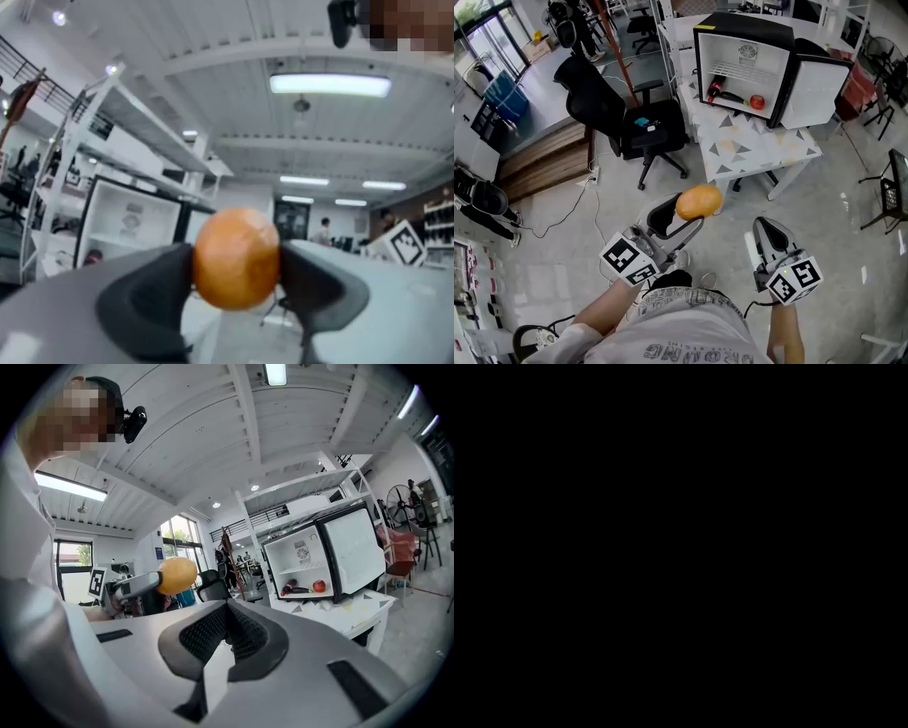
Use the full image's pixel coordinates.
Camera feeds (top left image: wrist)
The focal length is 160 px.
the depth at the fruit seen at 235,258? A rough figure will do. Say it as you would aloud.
ten centimetres

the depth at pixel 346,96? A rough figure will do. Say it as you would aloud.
one hundred fifty-eight centimetres

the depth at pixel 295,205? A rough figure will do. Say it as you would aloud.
five hundred eighty-eight centimetres

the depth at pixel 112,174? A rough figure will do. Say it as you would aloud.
three hundred eighty-four centimetres

